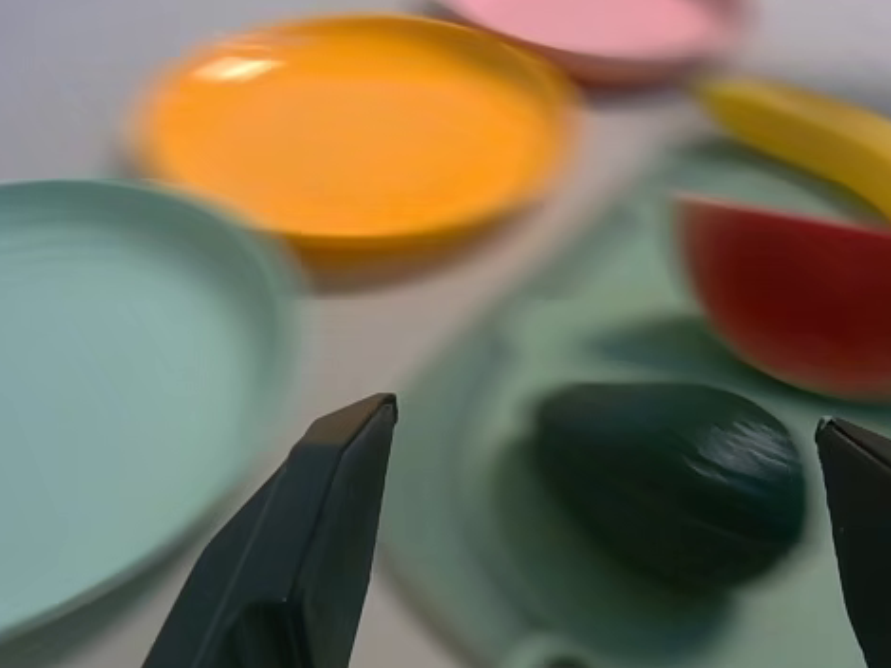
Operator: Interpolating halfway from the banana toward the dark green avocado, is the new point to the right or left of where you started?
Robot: left
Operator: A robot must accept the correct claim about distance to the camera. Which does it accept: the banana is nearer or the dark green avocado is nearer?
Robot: the dark green avocado is nearer
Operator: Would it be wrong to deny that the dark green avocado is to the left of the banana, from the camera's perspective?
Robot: yes
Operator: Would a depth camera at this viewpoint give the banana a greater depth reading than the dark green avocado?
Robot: yes
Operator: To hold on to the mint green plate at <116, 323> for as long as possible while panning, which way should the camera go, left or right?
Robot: left
